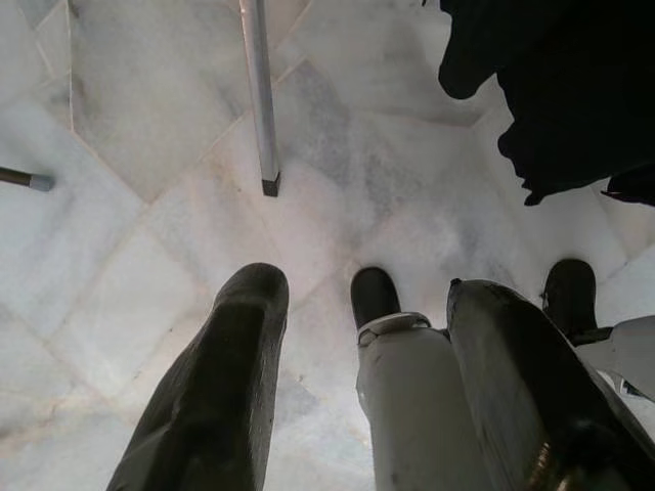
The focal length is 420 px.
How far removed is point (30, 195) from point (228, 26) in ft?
1.37

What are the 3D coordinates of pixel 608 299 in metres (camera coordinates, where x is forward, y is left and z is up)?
(0.634, -0.425, -0.079)

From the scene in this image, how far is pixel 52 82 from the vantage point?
0.64 metres

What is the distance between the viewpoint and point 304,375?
653 millimetres

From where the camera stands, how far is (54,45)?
64.0 cm

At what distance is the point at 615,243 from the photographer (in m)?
0.63

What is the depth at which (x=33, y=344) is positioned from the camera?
2.222 ft

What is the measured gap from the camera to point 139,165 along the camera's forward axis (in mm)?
647

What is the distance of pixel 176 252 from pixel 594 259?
64.8 centimetres

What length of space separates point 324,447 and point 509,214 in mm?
465

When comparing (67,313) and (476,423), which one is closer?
(476,423)

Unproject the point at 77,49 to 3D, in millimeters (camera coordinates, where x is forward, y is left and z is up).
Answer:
(639, 398, 310)

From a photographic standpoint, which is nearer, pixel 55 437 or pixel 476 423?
pixel 476 423

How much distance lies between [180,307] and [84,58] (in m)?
0.42

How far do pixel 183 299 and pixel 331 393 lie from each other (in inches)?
10.90

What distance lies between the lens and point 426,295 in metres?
0.64

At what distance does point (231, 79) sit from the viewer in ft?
2.07

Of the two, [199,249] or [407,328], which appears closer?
[407,328]

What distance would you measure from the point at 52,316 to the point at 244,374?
760mm

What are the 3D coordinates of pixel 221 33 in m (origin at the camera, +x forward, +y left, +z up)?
(0.626, 0.169, 0.327)

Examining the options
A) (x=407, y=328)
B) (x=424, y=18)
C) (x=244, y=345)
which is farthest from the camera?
(x=424, y=18)

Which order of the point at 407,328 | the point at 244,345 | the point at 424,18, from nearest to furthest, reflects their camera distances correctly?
the point at 244,345 < the point at 407,328 < the point at 424,18

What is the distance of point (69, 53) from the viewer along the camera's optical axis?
64.0cm
